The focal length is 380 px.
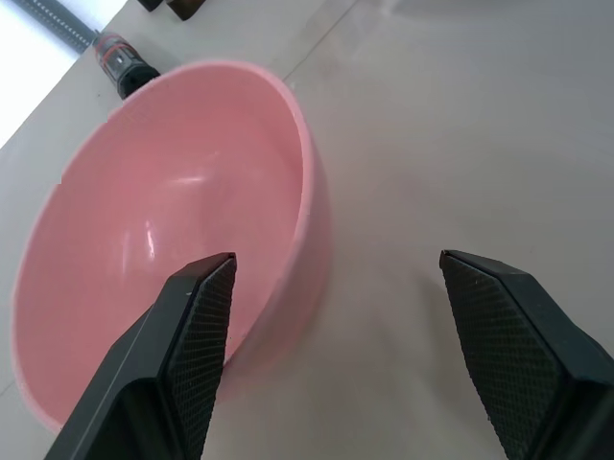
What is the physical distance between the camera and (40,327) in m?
0.16

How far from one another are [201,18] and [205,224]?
0.29 meters

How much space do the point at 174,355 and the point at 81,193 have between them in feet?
0.51

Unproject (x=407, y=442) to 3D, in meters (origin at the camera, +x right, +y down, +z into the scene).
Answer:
(0.029, 0.061, 0.108)

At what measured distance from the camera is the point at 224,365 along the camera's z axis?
9.8 centimetres

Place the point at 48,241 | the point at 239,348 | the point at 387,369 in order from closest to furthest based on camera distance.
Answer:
1. the point at 239,348
2. the point at 387,369
3. the point at 48,241

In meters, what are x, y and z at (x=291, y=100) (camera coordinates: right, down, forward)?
(-0.005, -0.044, 0.126)

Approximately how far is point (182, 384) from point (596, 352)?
0.221 ft

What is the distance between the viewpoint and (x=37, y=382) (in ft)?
0.45

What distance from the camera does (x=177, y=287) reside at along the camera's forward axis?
0.245 ft

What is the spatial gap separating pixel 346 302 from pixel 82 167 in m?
0.14

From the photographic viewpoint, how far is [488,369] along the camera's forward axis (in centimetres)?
7.8

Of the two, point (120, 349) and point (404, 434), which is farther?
point (404, 434)

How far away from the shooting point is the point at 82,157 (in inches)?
7.23

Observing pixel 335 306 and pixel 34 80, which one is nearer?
pixel 335 306

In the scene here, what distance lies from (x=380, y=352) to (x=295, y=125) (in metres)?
0.08

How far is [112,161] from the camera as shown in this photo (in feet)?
0.61

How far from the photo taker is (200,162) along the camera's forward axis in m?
0.20

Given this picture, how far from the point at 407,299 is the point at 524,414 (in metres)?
0.06

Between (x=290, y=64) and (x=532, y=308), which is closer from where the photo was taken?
(x=532, y=308)

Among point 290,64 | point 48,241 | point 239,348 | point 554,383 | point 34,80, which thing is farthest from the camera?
point 34,80

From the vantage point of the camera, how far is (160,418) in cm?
6.0

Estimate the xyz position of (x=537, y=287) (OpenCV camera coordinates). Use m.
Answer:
(0.045, 0.011, 0.073)
